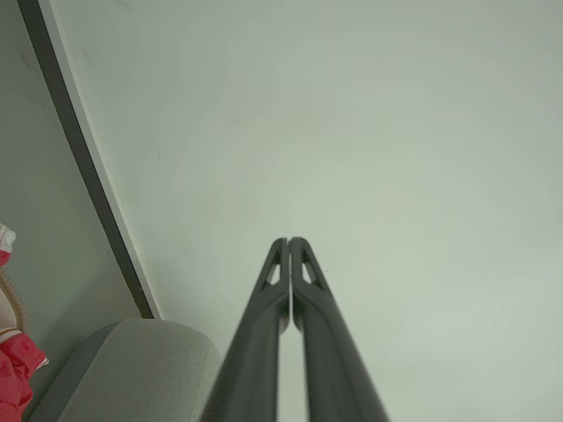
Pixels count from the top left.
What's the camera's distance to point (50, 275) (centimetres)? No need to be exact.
59 cm

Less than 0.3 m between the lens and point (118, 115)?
nope

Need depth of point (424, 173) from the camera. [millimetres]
644 mm

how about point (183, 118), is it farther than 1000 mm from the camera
nope

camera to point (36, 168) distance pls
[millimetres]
558 mm

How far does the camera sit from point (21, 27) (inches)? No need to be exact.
20 in

